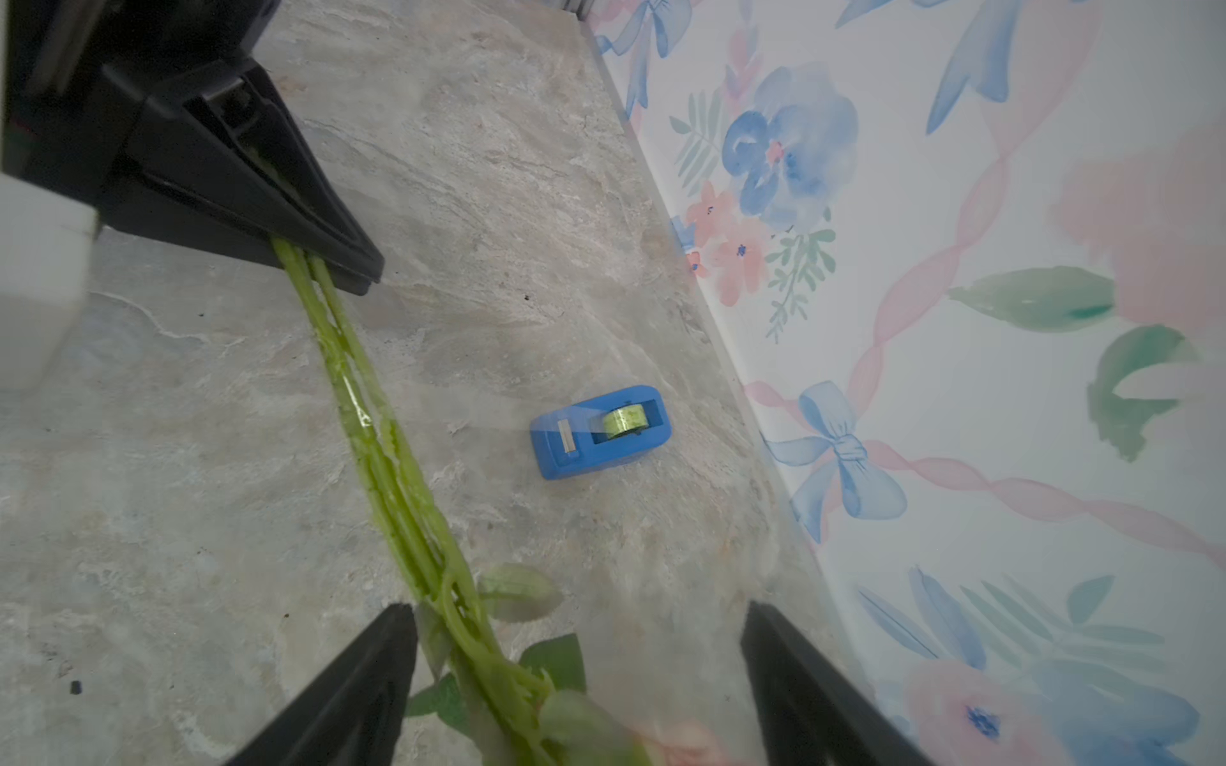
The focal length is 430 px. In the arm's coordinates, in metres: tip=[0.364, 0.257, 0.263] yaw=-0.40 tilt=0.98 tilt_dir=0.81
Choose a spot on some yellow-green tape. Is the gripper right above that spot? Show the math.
Yellow-green tape: pixel (623, 421)
Where the gripper would land: (416, 601)
Gap right in the image ≈ 0.135 m
Gap up in the image ≈ 0.130 m
Image right, in the arm's axes = (cos(yaw), sin(yaw)) = (cos(-0.40), sin(-0.40)) = (0.921, -0.389)
Image up, in the arm's axes = (-sin(yaw), cos(yaw)) = (0.389, 0.921)
Move = gap right × image right + gap up × image up = 0.135 × (0.921, -0.389) + 0.130 × (0.389, 0.921) = (0.175, 0.067) m
New position = tip + move = (0.364, 0.257) + (0.175, 0.067) = (0.539, 0.324) m
Distance to move = √(0.175² + 0.067²) = 0.187 m
Lined up (within 0.02 m)? 0.187 ≥ 0.02, so no
